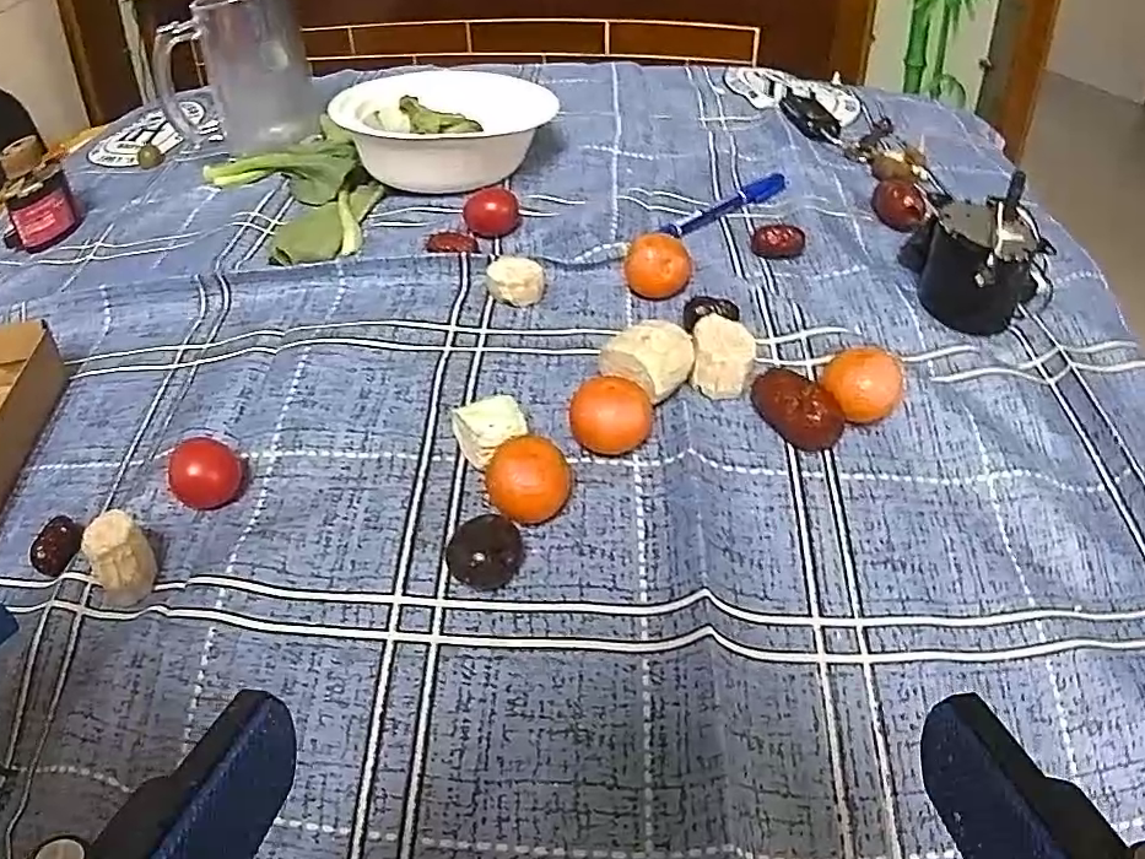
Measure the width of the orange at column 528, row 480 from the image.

Roughly 3.2 centimetres.

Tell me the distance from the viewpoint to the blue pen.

Roughly 45.8 centimetres.

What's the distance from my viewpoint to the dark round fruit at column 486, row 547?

Roughly 25.6 centimetres.

